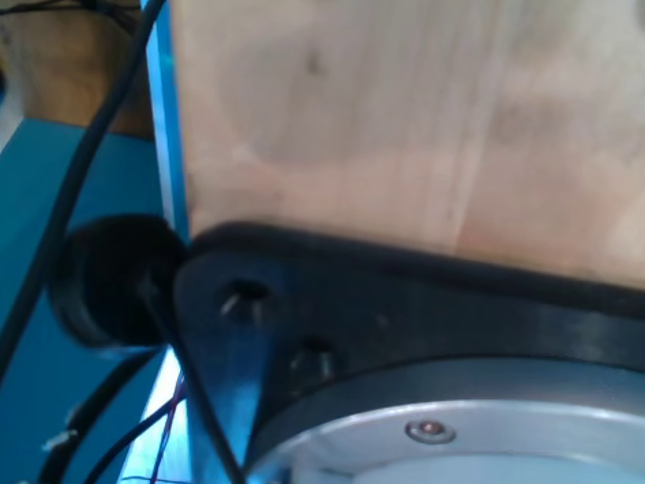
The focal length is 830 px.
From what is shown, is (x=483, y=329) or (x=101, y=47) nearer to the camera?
(x=483, y=329)

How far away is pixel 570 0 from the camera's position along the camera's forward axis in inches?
3.88

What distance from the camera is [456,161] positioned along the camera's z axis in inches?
4.68

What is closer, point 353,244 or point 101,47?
point 353,244

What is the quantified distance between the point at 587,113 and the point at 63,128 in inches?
57.93

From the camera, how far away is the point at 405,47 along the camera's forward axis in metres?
0.107

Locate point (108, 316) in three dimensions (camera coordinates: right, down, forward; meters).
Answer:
(-0.037, 0.013, 0.148)

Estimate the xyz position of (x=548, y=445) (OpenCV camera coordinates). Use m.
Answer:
(0.037, 0.034, 0.136)

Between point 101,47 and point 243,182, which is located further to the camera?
point 101,47

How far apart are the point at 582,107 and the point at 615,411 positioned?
49 mm

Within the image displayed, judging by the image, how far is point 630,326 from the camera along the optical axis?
12.9 cm

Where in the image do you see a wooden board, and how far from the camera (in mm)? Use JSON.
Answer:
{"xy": [472, 90], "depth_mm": 110}

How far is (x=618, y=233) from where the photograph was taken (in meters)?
0.123

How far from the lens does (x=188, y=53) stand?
0.372ft

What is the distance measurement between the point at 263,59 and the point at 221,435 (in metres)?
0.068

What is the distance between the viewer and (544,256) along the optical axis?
0.129 metres

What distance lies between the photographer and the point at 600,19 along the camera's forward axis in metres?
0.100
